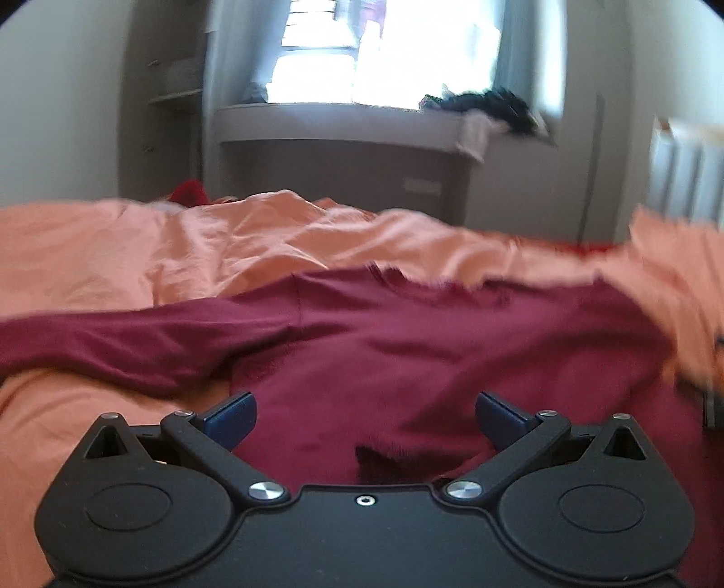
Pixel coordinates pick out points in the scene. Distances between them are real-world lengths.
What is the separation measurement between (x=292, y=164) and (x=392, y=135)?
0.863m

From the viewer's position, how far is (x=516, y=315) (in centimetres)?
32.8

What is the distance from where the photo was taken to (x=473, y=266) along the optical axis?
20.56 inches

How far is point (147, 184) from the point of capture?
5.578ft

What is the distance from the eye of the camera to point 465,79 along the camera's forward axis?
196.3cm

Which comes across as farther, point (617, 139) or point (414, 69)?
point (414, 69)

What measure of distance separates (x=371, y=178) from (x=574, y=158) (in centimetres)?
132.9

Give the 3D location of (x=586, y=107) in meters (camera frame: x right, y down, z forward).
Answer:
(1.252, -1.185, 1.360)

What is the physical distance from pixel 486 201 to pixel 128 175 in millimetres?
2079

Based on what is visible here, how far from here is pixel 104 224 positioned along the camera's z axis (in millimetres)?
566

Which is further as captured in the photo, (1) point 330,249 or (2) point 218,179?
(2) point 218,179

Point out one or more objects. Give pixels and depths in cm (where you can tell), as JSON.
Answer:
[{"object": "grey window ledge", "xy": [340, 118]}, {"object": "orange bedcover", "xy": [136, 253], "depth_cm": 49.3}, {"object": "white radiator", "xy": [688, 177]}]

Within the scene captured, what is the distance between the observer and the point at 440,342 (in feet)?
0.913

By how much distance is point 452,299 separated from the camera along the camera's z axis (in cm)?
39.4

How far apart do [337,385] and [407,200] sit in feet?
7.178

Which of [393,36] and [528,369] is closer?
[528,369]

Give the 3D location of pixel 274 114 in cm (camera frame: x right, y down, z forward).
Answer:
(-49.5, -106.3, 152.5)

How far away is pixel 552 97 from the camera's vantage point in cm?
142.7
